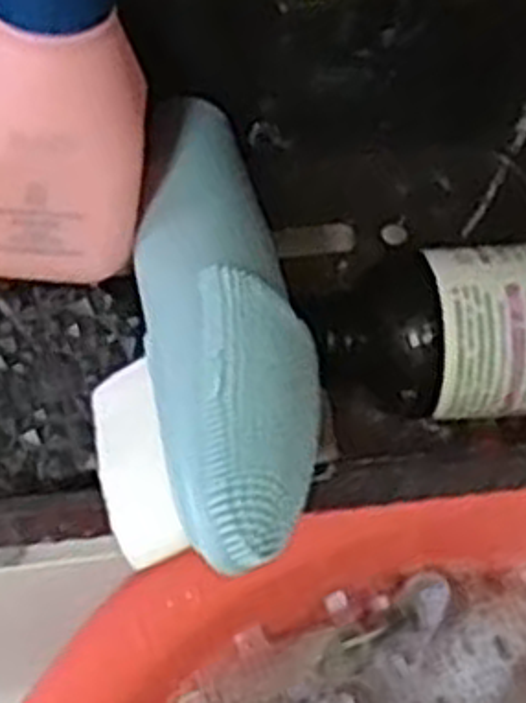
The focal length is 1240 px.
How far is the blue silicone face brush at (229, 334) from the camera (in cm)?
26.6
